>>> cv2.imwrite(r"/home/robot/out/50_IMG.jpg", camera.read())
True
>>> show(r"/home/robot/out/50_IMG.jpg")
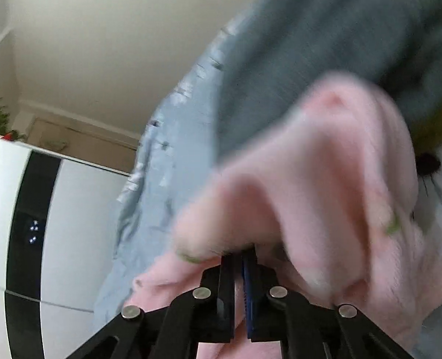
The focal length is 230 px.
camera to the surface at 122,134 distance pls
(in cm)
Approximately 277.3 cm.
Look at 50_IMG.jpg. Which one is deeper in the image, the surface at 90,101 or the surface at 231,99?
The surface at 90,101.
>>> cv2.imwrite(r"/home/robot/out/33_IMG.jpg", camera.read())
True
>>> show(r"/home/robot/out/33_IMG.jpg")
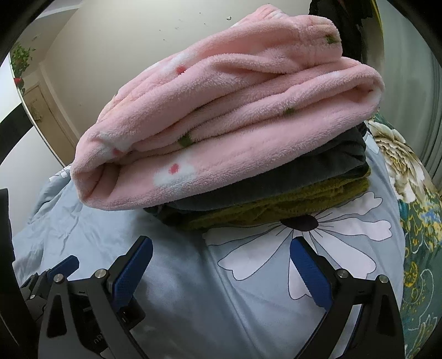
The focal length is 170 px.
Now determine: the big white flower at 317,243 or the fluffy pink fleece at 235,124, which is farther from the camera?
The big white flower.
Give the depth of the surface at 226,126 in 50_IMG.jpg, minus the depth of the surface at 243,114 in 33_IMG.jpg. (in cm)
12.0 cm.
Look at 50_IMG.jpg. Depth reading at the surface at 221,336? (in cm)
Approximately 6.7 cm.
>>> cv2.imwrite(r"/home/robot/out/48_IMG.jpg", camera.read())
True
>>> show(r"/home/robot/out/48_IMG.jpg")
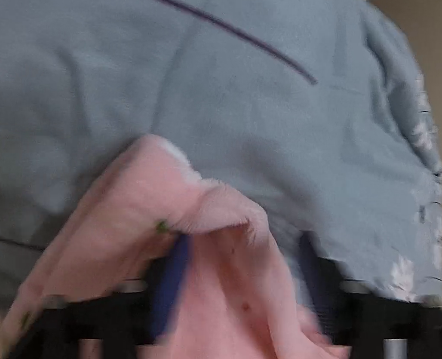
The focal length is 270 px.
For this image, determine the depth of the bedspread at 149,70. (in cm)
Approximately 9.6 cm.
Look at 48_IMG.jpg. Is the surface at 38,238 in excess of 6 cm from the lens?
Yes.
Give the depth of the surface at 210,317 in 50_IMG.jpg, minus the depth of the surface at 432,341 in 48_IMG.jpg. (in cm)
2.8 cm.
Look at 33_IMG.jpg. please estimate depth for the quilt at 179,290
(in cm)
Approximately 15.9 cm.
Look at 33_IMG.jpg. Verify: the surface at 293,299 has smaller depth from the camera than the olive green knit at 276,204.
Yes.
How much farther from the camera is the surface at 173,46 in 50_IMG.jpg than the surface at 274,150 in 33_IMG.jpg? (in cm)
150.0 cm.
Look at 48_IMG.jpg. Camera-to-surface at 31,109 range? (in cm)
Approximately 9.3 cm.
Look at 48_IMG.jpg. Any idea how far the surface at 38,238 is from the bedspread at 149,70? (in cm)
Approximately 11.8 cm.
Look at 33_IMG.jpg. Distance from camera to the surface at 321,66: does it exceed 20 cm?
No.
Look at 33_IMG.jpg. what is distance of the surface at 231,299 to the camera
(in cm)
Approximately 14.7 cm.
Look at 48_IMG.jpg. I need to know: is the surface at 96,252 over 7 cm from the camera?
Yes.
